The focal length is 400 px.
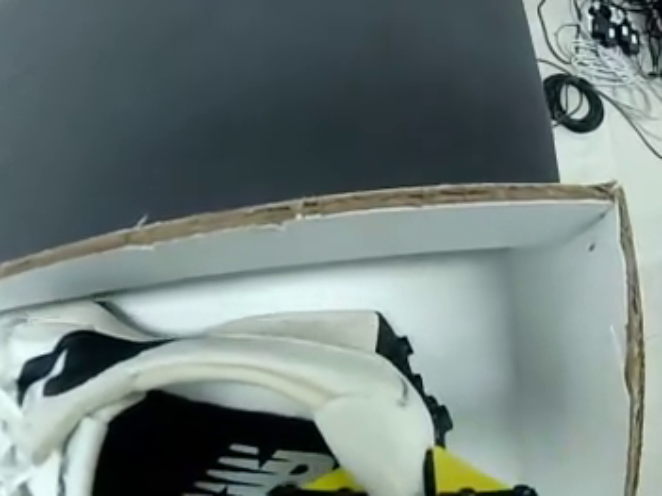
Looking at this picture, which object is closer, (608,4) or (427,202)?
(427,202)

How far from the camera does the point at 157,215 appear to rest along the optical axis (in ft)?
0.695

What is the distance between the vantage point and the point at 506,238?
0.123 m

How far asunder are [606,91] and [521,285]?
1.188 metres

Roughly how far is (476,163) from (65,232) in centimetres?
25.5

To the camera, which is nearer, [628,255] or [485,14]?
[628,255]

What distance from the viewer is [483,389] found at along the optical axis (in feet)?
0.565

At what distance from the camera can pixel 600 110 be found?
3.052 ft

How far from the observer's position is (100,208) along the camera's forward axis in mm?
219

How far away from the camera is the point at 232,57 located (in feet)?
0.720

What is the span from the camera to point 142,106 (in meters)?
0.225

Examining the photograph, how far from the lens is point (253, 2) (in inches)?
8.85

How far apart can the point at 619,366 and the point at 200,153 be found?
0.710 ft

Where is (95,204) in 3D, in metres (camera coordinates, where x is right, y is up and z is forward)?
(-0.151, 0.033, 0.220)

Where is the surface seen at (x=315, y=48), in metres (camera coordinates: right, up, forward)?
(-0.013, 0.117, 0.213)

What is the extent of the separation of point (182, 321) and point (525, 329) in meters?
0.169

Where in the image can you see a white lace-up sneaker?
(261, 372)
